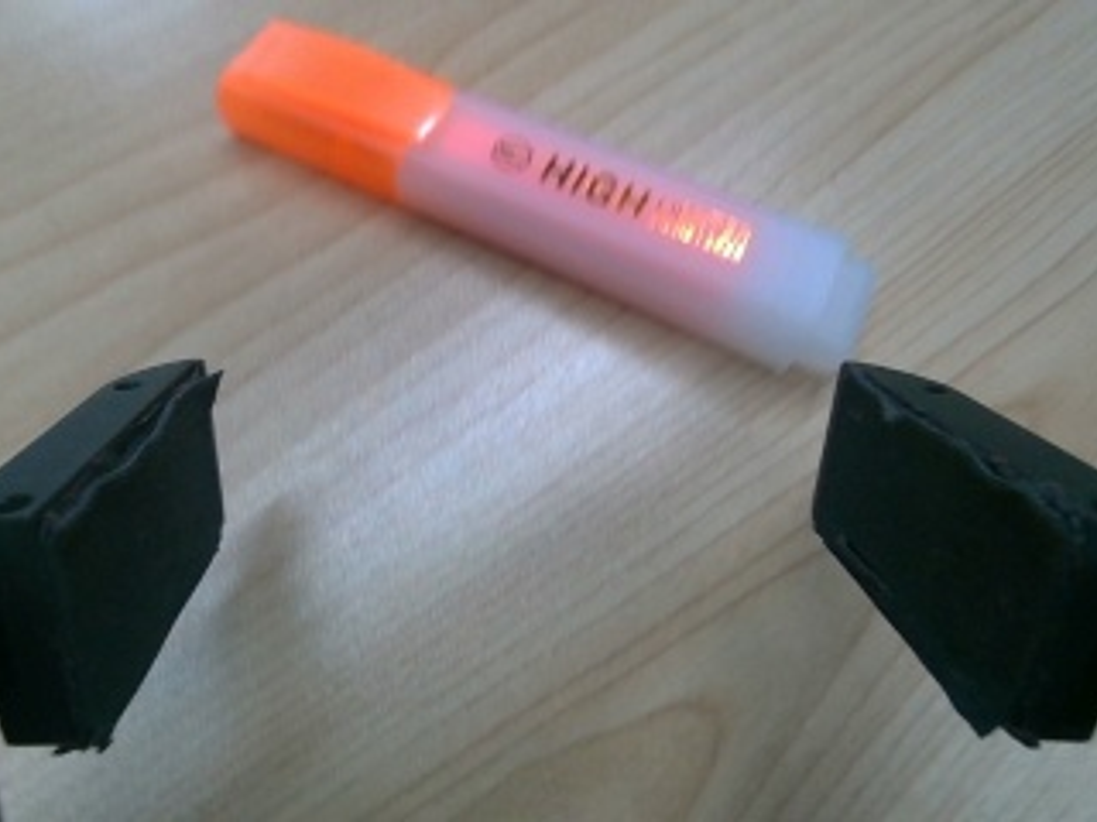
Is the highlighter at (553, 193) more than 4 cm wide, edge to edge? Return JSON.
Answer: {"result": false}
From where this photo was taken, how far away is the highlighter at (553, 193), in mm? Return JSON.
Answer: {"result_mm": 125}
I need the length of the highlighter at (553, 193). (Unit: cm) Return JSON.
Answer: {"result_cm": 11.9}
